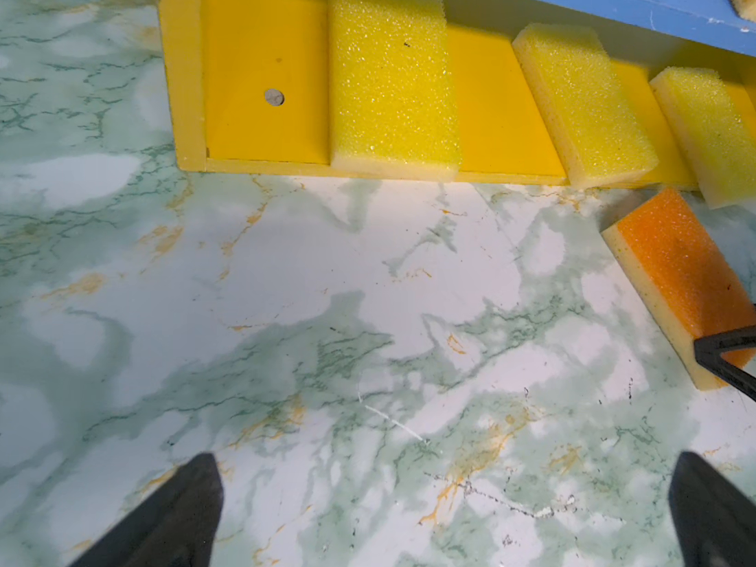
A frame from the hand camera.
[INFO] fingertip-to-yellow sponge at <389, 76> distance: 20.3 cm.
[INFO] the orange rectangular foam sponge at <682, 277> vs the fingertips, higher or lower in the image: Higher.
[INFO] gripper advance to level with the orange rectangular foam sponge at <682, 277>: 19.8 cm.
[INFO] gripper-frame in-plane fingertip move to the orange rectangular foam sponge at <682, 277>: 16.6 cm to the right, then 8.7 cm down.
